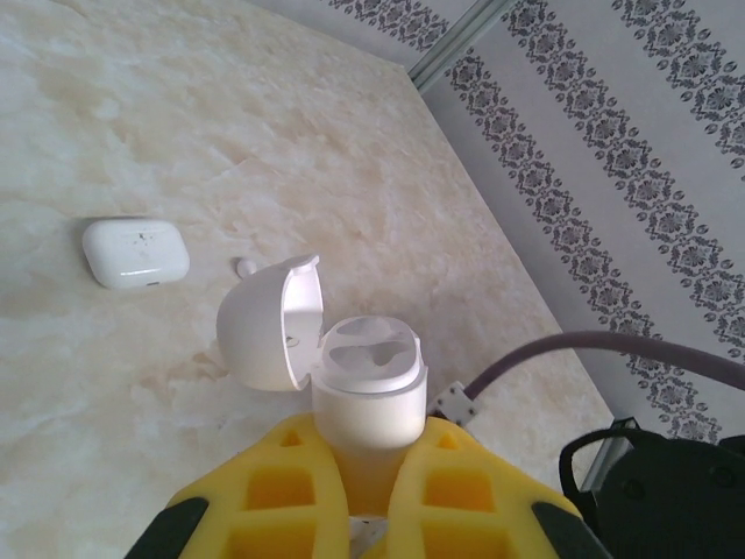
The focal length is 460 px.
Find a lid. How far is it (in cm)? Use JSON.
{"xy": [270, 315], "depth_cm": 7.7}
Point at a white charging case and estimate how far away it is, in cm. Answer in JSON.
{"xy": [130, 253], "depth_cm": 27.1}
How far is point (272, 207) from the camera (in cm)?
40.9
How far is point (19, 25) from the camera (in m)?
0.321
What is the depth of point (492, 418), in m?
0.480
